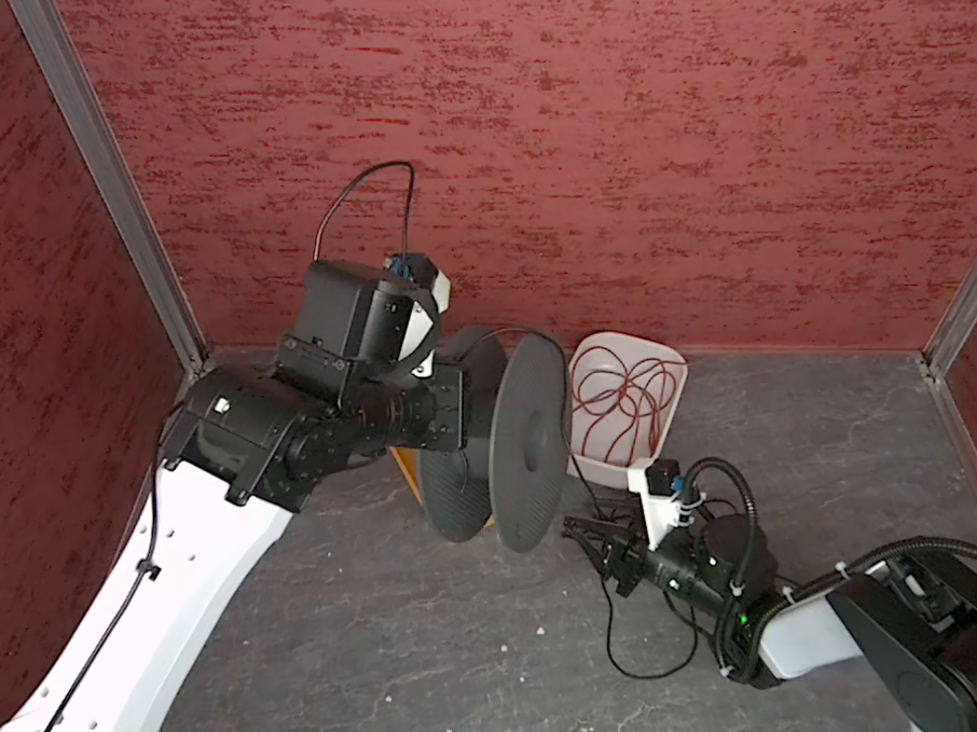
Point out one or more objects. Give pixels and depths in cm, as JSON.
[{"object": "red thin cable", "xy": [638, 387], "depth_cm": 117.8}]
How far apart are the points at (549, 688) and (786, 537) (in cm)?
37.7
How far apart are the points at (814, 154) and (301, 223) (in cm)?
69.0
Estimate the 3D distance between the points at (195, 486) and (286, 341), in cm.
10.8
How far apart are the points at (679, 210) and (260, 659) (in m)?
0.78
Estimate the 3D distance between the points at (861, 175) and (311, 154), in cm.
71.5
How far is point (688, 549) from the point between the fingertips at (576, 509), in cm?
13.8
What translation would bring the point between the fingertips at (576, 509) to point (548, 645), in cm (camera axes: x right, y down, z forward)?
-3.1, 16.8, 4.6
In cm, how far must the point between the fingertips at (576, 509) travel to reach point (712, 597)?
18.3
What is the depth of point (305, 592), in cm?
97.8
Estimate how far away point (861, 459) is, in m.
1.11
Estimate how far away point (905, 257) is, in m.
1.12
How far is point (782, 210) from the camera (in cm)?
106.0
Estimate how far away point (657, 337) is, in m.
1.22
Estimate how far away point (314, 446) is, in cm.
44.2
